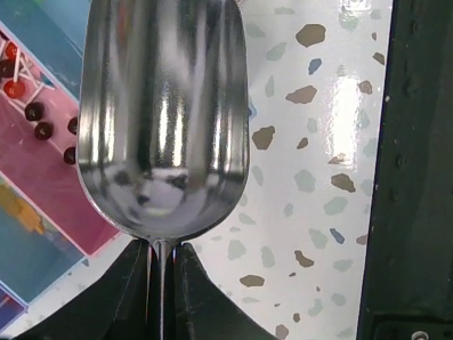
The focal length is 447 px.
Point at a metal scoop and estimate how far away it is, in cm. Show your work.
Location: (162, 90)
Edge pixels: (90, 200), (239, 200)
Size in the image = 239 − 90 = 149 px
Physical size ≈ 4.5 cm
Depth = focal length × physical size ÷ size in the image = 447 × 4.5 ÷ 149 = 13.5 cm
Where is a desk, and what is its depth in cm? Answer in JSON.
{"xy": [316, 183], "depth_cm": 33.4}
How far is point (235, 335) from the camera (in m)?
0.078
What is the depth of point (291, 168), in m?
0.333
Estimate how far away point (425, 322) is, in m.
0.365
